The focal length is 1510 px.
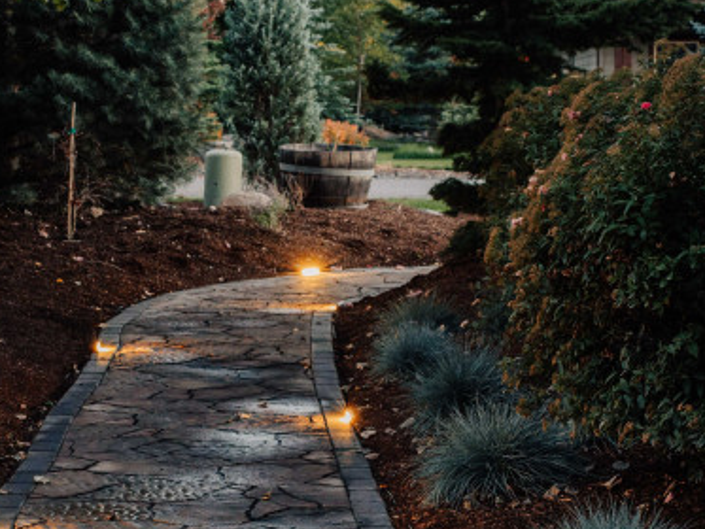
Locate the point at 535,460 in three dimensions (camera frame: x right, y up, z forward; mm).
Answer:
(804, -867, 6758)

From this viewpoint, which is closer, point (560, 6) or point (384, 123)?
point (560, 6)

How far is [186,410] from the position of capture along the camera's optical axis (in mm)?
8585

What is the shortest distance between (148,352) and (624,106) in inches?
167

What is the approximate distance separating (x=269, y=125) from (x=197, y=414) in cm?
1343

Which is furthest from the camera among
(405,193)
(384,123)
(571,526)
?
(384,123)

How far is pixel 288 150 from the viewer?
1974 cm

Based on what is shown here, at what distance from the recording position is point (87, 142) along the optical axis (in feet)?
48.9

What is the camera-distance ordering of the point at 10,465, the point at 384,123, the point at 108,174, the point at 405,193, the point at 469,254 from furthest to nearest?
the point at 384,123
the point at 405,193
the point at 108,174
the point at 469,254
the point at 10,465

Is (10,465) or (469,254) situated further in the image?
(469,254)

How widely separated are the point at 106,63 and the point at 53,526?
864 centimetres

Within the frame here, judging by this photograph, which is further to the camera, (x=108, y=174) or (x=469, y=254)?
(x=108, y=174)

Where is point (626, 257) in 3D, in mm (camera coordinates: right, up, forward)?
(1059, 24, 6005)

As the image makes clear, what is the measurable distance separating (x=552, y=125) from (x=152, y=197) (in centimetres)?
741

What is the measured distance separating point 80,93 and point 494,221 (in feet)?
20.4

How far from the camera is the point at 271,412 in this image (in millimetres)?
8640

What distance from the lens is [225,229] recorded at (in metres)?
15.5

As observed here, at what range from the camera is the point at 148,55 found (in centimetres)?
1485

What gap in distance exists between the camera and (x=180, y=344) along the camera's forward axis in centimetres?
1050

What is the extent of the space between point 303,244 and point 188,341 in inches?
220

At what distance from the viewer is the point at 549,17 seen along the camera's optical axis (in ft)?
39.6

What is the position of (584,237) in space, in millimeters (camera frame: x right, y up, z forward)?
(920, 107, 6139)

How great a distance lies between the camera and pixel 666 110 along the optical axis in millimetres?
6103
